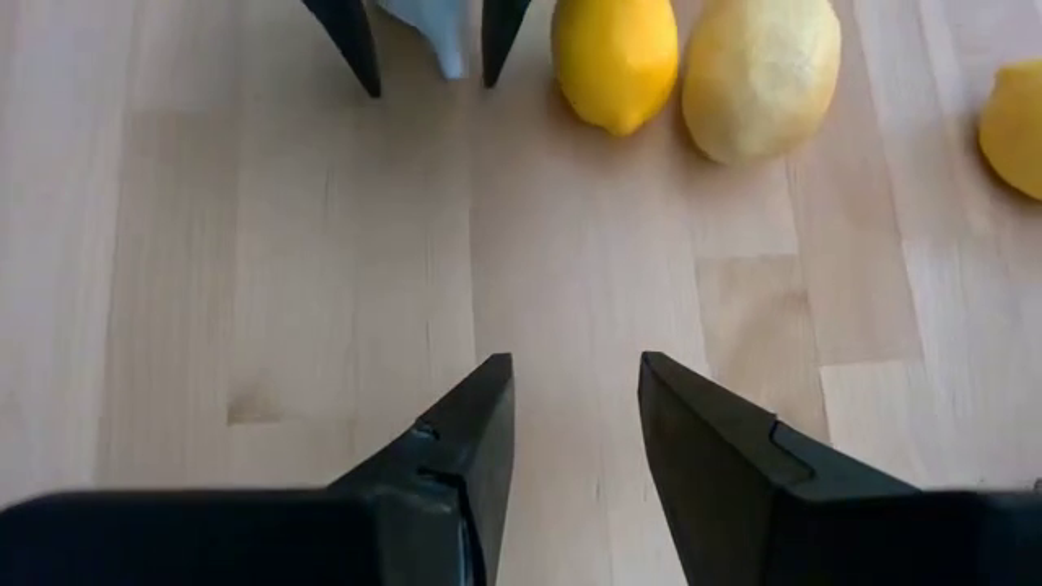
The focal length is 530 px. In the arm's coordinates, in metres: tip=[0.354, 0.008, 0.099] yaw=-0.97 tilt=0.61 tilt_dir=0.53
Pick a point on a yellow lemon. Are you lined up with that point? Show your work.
Yellow lemon: at (1011, 119)
Spot straight below the gripper: (534, 403)
Gap right in the picture ≈ 0.202 m
Gap up in the picture ≈ 0.119 m
Picture right, in the arm's axes = (cos(yaw), sin(yaw)) = (cos(-0.97), sin(-0.97)) = (0.565, -0.825)
Picture up, in the arm's axes = (-sin(yaw), cos(yaw)) = (0.825, 0.565)
Move = gap right × picture right + gap up × picture up = 0.202 × (0.565, -0.825) + 0.119 × (0.825, 0.565) = (0.212, -0.099) m
Target = tip + move = (0.354, 0.008) + (0.212, -0.099) = (0.566, -0.091) m
Length of the move = √(0.212² + (-0.099)²) = 0.234 m
Lined up (within 0.02 m)? 0.234 ≥ 0.02, so no
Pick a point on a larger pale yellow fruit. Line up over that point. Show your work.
Larger pale yellow fruit: at (761, 75)
Spot straight below the gripper: (534, 403)
Gap right in the picture ≈ 0.078 m
Gap up in the picture ≈ 0.114 m
Picture right, in the arm's axes = (cos(yaw), sin(yaw)) = (cos(-0.97), sin(-0.97)) = (0.565, -0.825)
Picture up, in the arm's axes = (-sin(yaw), cos(yaw)) = (0.825, 0.565)
Move = gap right × picture right + gap up × picture up = 0.078 × (0.565, -0.825) + 0.114 × (0.825, 0.565) = (0.138, 0.000) m
Target = tip + move = (0.354, 0.008) + (0.138, 0.000) = (0.492, 0.008) m
Length of the move = √(0.138² + 0.000²) = 0.138 m
Already lined up (within 0.02 m)? 0.138 ≥ 0.02, so no
